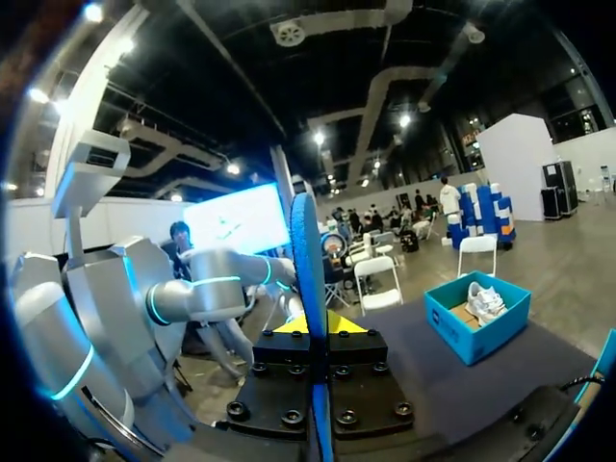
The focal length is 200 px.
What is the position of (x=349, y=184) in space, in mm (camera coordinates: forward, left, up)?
(6198, -898, 1655)

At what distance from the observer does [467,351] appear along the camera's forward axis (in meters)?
0.418

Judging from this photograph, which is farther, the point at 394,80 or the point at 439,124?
the point at 439,124

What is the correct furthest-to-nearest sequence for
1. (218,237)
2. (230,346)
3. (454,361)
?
(218,237), (230,346), (454,361)

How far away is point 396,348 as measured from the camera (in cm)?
65.8

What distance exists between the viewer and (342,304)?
3.113 metres

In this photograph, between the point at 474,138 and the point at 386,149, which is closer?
the point at 474,138

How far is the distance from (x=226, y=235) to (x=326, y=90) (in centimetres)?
351.9

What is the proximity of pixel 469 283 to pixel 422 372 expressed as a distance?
0.496m

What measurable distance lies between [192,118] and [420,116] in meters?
5.777

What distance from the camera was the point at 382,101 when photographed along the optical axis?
3.967m

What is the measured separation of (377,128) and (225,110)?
406.3 centimetres

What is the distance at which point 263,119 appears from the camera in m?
3.721

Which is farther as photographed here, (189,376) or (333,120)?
(333,120)

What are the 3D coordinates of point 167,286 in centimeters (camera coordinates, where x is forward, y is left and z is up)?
(41.0, 40.4, -13.0)

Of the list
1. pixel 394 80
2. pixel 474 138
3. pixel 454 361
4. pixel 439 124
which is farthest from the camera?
pixel 439 124

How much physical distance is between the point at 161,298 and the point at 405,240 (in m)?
5.324

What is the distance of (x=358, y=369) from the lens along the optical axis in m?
0.069

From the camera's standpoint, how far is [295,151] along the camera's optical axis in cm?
530.9

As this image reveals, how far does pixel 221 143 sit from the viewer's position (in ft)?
12.875

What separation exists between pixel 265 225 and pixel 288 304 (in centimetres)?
137.3

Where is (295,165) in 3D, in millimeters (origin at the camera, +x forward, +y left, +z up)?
(5890, 774, 2192)

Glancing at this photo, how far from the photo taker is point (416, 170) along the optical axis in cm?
585.1
